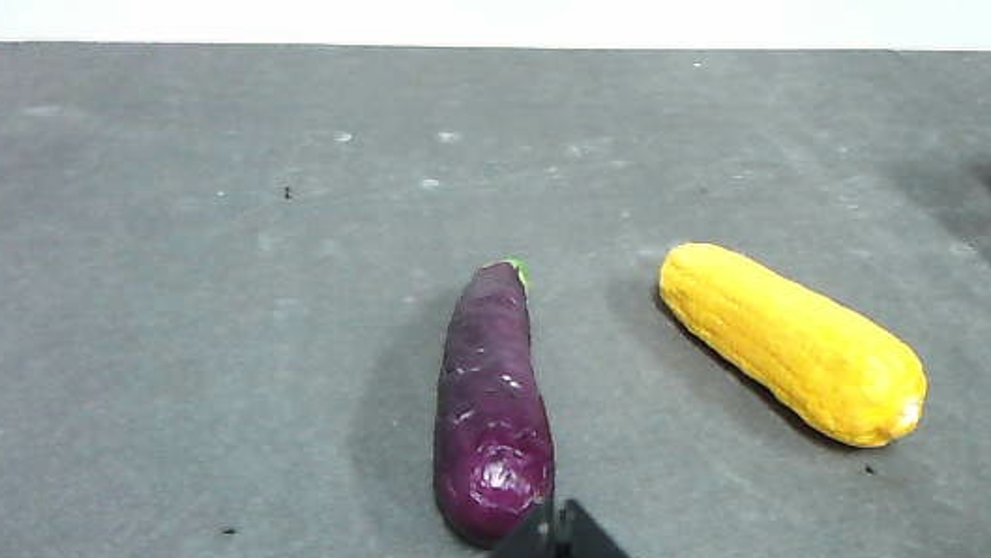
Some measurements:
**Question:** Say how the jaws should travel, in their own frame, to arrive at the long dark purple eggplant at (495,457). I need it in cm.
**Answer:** Shift 1.8 cm left, 4.2 cm down and 10.6 cm forward.

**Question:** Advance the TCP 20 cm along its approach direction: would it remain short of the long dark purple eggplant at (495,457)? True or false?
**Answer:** False.

